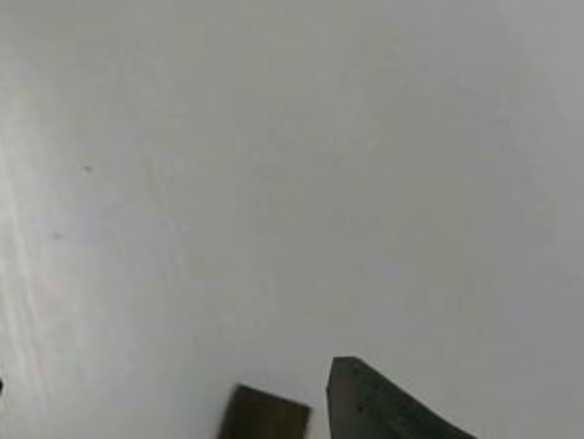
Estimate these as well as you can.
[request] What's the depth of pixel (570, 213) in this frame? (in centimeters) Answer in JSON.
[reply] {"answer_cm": 35.7}
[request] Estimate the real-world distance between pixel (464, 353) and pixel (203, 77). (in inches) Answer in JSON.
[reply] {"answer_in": 6.1}
